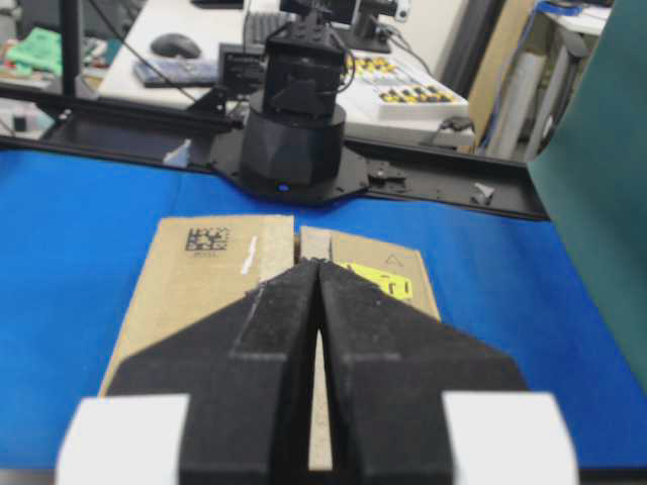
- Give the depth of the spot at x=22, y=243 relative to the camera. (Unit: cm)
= 61.3
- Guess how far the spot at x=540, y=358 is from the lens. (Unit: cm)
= 60.3
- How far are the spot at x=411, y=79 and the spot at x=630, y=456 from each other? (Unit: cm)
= 92.5
